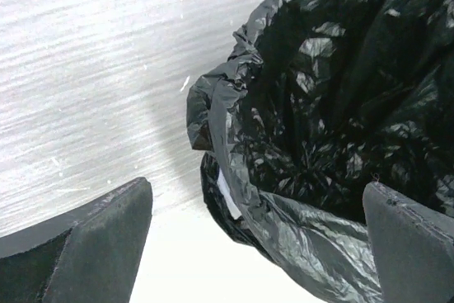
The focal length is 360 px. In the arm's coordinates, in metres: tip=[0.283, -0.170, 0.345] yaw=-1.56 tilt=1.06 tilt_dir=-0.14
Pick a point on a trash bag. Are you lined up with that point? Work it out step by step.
Trash bag: pixel (372, 86)
Going straight down, the gripper lands at: (232, 192)
Error right in the picture ≈ 0.160 m
Error up in the picture ≈ 0.111 m
Picture right, in the arm's axes = (cos(yaw), sin(yaw)) = (cos(-1.56), sin(-1.56)) = (0.011, -1.000)
Picture up, in the arm's axes = (-sin(yaw), cos(yaw)) = (1.000, 0.011)
Move = error right · picture right + error up · picture up = 0.160 · (0.011, -1.000) + 0.111 · (1.000, 0.011) = (0.113, -0.159) m
New position = tip + move = (0.283, -0.170) + (0.113, -0.159) = (0.396, -0.329) m
Length of the move = √(0.113² + (-0.159)²) = 0.195 m
Lined up (within 0.02 m)? 0.195 ≥ 0.02, so no
